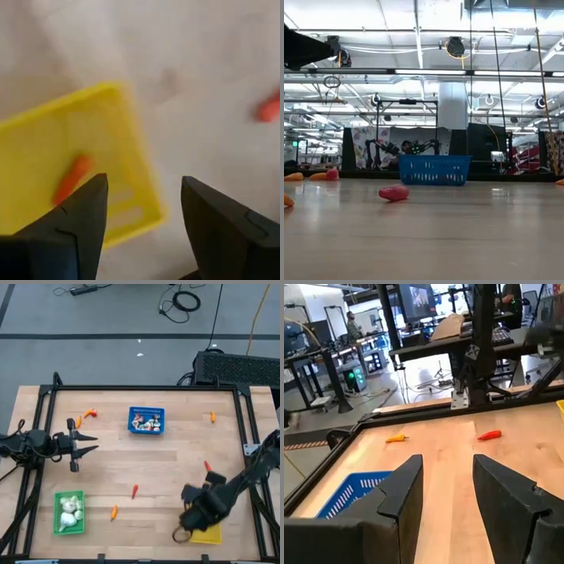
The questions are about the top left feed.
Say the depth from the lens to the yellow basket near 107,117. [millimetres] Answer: 204 mm
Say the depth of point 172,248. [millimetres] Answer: 274 mm
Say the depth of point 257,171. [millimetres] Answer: 268 mm
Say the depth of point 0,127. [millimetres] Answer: 135 mm
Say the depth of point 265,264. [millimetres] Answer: 56 mm
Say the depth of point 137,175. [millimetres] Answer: 198 mm
